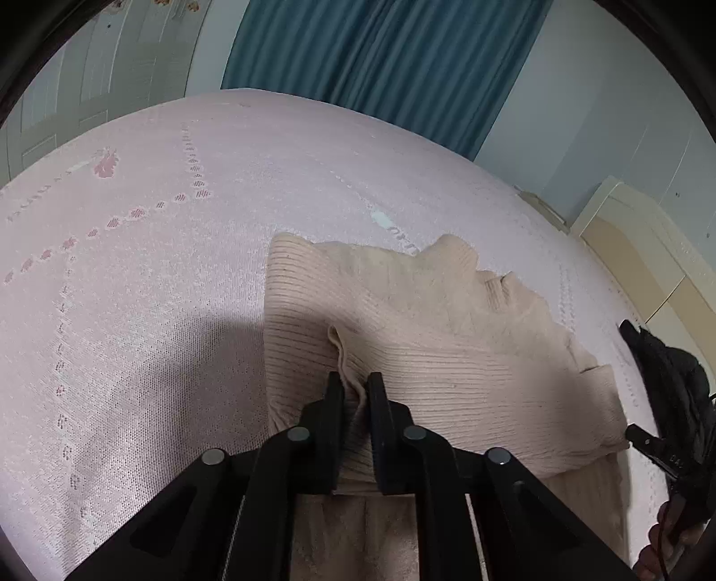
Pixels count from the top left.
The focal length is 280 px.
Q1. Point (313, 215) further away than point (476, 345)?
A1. Yep

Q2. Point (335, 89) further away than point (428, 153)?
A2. Yep

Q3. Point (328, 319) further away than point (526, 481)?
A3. Yep

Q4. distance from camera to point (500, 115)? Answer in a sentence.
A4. Point (500, 115) sits about 143.6 cm away.

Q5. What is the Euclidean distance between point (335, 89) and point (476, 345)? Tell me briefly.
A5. Around 188.1 cm.

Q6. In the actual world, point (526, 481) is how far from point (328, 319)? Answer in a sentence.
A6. My estimate is 11.9 cm.

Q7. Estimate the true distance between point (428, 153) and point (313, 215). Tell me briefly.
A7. roughly 78.5 cm

